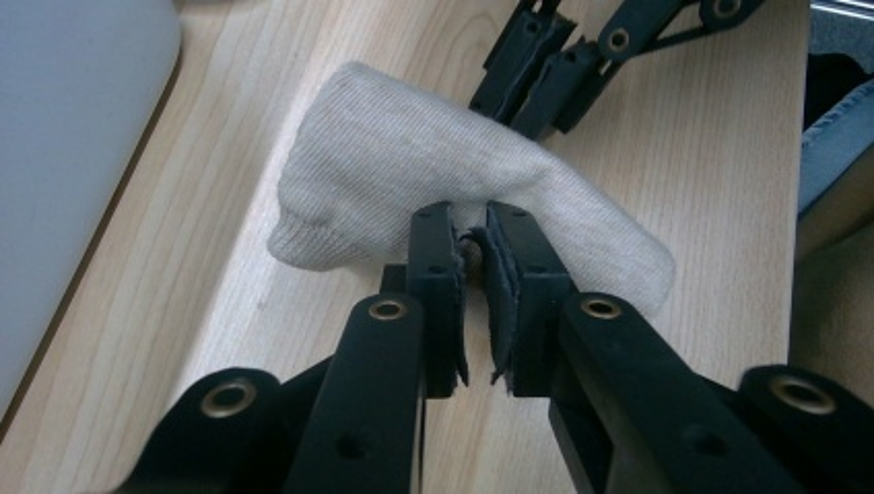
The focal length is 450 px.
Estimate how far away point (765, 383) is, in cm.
6.0
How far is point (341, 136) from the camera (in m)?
0.112
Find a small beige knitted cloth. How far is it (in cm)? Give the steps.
Position in the image: (454, 194)
Edge pixels: (286, 157), (639, 225)
Size in the image = √((639 − 286)² + (225 − 157)²) = 359 px
Physical size ≈ 8.8 cm
Distance = focal length × physical size / size in the image = 450 × 8.8 / 359 = 11.0 cm
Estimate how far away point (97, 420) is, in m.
0.134
